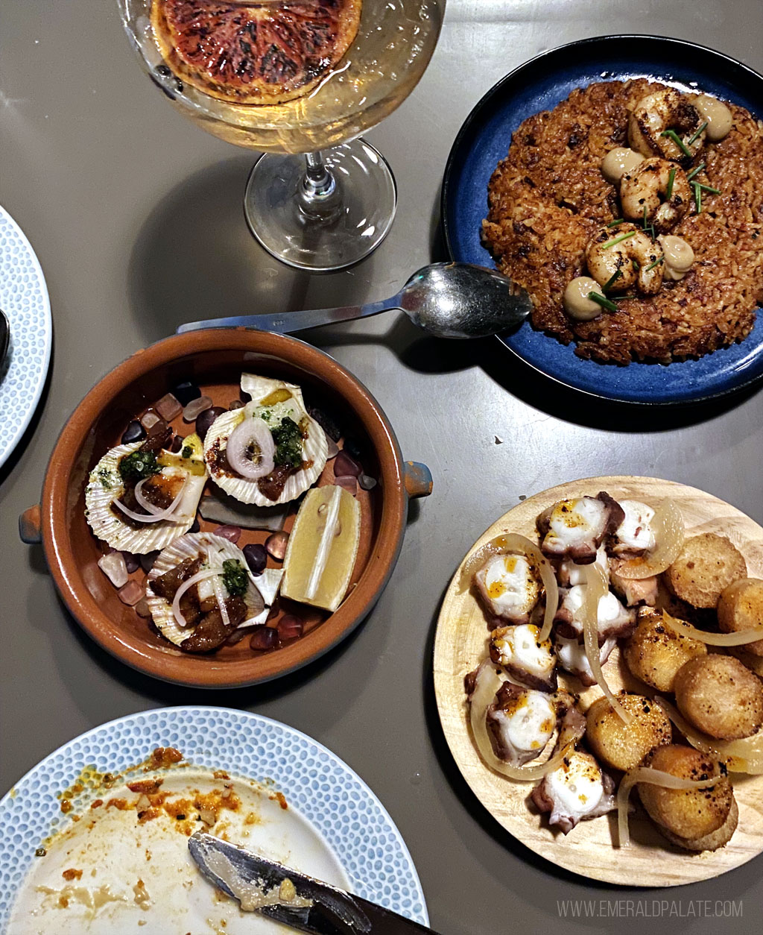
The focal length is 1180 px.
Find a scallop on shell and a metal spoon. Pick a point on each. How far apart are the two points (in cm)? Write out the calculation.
Scallop on shell: at (206, 587), depth ≈ 53.7 cm
Metal spoon: at (419, 299), depth ≈ 56.4 cm
Difference across the image ≈ 16.7 cm
Depth difference = 56.4 - 53.7 = 2.7 cm
Straight-line distance = sqrt(difference across the image^2 + depth difference^2) = sqrt(16.7^2 + 2.7^2) = 16.9 cm
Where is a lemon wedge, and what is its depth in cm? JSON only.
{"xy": [323, 548], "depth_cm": 53.8}
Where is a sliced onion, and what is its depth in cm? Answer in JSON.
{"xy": [591, 631], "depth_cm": 52.6}
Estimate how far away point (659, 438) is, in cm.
59.1
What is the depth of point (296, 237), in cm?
60.0
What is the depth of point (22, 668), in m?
0.568
